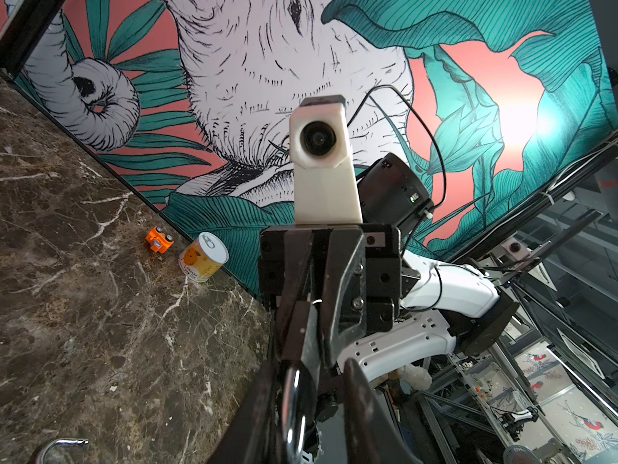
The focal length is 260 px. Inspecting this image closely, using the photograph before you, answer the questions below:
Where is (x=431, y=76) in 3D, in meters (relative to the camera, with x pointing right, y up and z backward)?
(0.266, 0.317, -0.559)

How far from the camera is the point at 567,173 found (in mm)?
664

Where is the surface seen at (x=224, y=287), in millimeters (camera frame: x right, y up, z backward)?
(-191, -115, -586)

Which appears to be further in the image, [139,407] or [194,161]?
[194,161]

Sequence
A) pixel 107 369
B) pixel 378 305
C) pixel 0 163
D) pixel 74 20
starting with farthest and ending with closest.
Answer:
pixel 74 20 > pixel 0 163 > pixel 107 369 > pixel 378 305

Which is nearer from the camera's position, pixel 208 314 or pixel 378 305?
pixel 378 305

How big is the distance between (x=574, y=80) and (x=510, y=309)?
1.856 feet

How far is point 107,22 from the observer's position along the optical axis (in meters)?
0.49

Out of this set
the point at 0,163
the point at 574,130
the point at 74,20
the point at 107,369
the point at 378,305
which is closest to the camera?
the point at 378,305

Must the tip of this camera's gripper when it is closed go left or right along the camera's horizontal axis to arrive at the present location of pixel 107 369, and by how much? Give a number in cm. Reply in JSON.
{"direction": "left", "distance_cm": 24.0}

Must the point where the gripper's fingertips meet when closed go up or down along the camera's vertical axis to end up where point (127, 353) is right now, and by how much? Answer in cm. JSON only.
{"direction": "down", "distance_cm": 10.1}

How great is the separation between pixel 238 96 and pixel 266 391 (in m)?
0.59

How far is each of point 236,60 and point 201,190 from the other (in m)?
0.28

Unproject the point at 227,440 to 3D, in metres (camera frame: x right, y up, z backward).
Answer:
(-0.019, -0.045, -0.062)

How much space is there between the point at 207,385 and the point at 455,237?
0.69m

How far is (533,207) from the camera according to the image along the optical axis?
683 mm

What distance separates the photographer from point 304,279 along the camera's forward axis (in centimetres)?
13.6

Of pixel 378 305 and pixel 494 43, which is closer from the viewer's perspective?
pixel 378 305

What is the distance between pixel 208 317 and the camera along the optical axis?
0.50 m

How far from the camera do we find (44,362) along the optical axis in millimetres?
274

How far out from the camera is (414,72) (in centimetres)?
55.4

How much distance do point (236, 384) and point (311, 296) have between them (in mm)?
406

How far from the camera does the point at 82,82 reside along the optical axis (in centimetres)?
53.0

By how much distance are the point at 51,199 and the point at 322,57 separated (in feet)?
1.75

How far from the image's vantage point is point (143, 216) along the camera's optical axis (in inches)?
20.44

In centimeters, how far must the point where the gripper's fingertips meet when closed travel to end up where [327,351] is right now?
1.6

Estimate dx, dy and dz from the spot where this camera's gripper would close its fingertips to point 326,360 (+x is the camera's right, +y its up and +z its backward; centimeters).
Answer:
(0.9, -0.1, -1.3)
